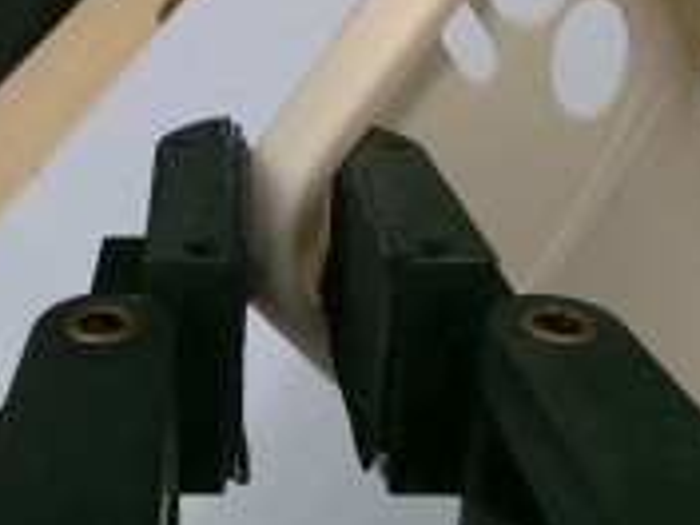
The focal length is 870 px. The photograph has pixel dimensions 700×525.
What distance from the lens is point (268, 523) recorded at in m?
0.300

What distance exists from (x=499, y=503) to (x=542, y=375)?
0.016 meters

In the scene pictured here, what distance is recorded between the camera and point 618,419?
67mm

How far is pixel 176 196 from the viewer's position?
0.305 feet

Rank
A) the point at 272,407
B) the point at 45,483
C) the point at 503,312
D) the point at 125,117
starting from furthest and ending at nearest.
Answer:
the point at 125,117 → the point at 272,407 → the point at 503,312 → the point at 45,483

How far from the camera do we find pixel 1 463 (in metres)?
0.058

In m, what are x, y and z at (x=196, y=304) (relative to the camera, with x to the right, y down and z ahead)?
(-0.015, 0.004, 0.081)

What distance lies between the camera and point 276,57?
0.422m

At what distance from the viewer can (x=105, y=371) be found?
69 mm

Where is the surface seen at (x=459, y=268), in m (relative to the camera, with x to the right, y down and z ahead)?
(0.010, 0.000, 0.081)

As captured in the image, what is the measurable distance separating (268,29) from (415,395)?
37.8 centimetres

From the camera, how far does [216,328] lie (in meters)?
0.082

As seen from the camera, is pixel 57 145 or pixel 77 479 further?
pixel 57 145

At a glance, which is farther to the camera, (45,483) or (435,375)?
(435,375)

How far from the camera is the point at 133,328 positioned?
2.92 inches

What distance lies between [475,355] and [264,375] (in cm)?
25.2

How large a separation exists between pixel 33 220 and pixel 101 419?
363 millimetres
